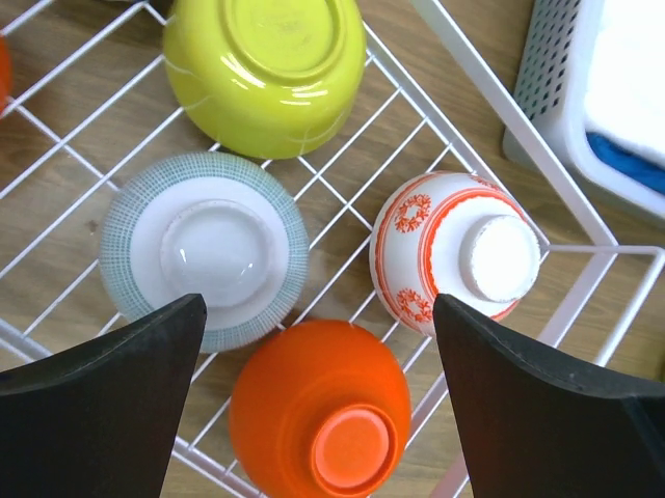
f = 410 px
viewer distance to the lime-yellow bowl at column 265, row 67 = 18.6cm
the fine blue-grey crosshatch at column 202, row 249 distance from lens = 17.4cm
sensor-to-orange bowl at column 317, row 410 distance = 19.8cm
